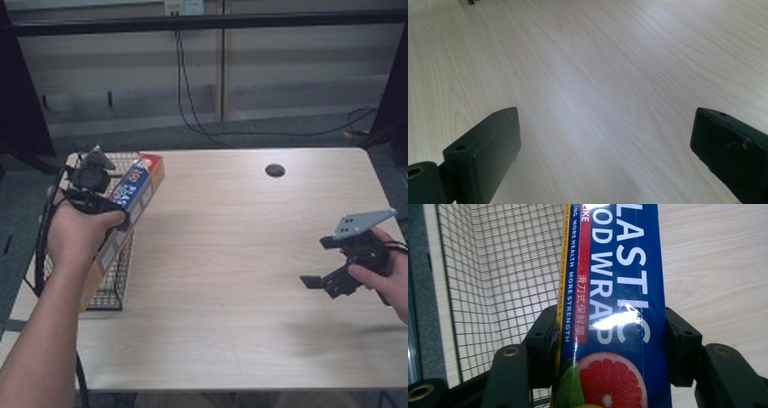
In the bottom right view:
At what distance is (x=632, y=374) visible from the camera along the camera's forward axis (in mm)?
75

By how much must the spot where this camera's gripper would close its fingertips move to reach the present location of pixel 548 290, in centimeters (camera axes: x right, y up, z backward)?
(-6.7, 2.9, -15.6)

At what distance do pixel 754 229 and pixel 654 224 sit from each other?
11.76 inches

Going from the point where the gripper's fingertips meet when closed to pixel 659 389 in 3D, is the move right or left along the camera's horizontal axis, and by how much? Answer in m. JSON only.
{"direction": "right", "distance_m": 0.018}

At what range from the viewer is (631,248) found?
91mm

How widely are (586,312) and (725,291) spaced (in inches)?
10.97

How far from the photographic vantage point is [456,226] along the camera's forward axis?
26.7 centimetres

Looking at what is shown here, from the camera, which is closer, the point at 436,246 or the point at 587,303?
the point at 587,303

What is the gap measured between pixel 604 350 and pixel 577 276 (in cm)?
3.5

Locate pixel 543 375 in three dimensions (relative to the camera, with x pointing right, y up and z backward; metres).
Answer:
(-0.018, -0.028, -0.075)

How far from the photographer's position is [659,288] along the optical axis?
86 mm

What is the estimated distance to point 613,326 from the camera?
0.080 m

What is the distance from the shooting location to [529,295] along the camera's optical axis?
0.267 metres

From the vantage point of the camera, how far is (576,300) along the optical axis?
83 mm

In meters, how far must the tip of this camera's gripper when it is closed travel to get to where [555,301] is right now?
0.165

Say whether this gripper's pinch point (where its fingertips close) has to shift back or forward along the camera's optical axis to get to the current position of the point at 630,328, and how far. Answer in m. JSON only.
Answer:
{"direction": "back", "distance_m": 0.033}

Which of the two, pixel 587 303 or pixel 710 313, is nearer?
pixel 587 303

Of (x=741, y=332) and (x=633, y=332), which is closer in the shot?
(x=633, y=332)

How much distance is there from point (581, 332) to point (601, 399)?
0.028 metres

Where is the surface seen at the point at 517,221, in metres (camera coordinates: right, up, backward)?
(-0.106, 0.130, -0.281)

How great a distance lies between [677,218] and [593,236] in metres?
0.257

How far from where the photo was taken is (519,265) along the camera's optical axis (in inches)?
10.73

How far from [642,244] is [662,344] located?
50mm

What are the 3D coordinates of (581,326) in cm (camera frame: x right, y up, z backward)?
(-0.2, -0.9, -7.9)

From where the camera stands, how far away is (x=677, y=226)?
11.10 inches
